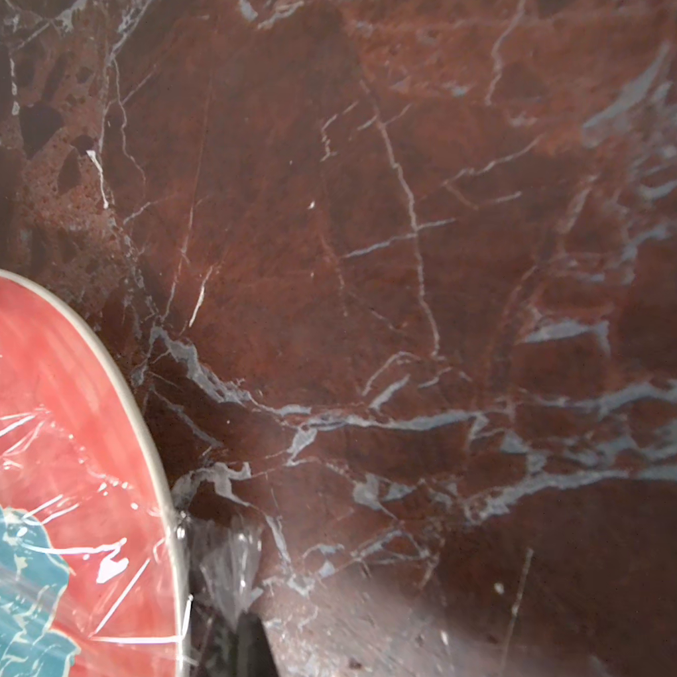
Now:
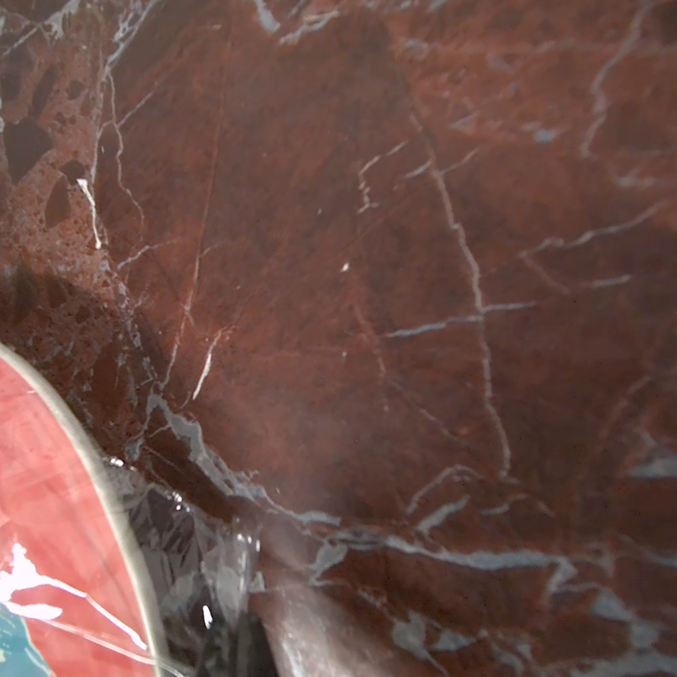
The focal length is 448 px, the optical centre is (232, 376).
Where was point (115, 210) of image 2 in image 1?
[120, 174]
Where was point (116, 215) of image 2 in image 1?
[121, 179]
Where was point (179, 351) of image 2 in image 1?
[177, 287]
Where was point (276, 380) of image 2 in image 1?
[258, 302]
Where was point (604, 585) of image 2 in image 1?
[508, 428]
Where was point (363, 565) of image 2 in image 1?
[329, 443]
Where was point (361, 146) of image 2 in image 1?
[322, 107]
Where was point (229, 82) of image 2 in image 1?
[216, 62]
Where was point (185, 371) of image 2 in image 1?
[183, 304]
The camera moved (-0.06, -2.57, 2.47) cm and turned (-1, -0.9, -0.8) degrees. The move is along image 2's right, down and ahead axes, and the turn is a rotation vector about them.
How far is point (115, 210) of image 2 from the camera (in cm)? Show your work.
Same point in image 1: (120, 174)
Lens distortion: small, but non-square pixels can throw off triangulation
Depth by eye ≈ 15.1 cm
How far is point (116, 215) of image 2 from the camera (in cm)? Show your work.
Same point in image 1: (121, 179)
Lens distortion: small, but non-square pixels can throw off triangulation
Depth by eye ≈ 15.0 cm
